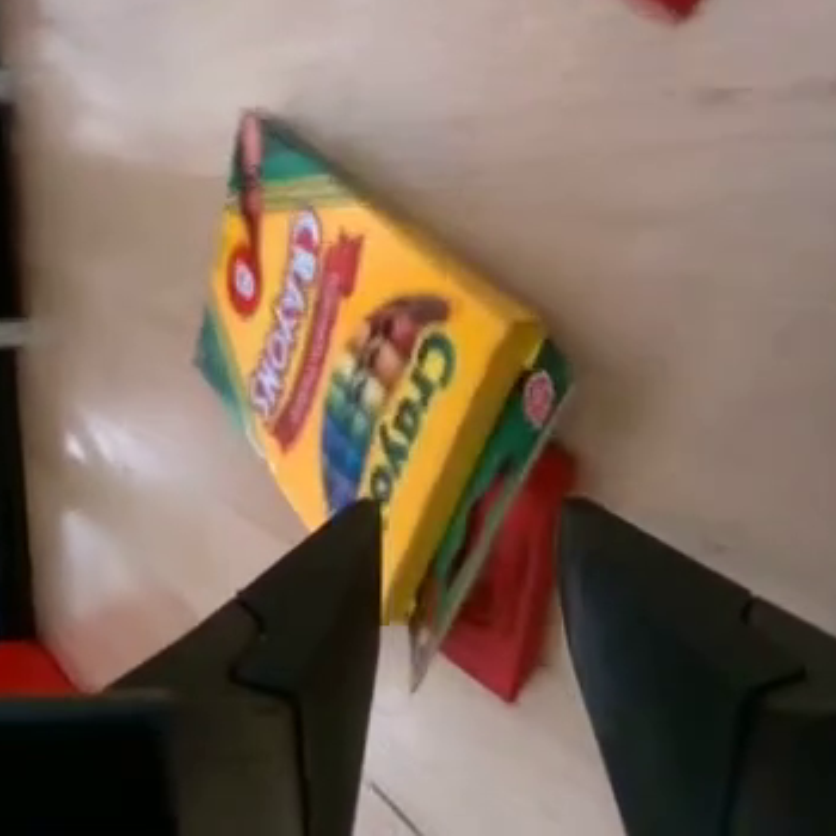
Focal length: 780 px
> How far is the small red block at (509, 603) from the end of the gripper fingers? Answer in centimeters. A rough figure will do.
4 cm in a straight line.
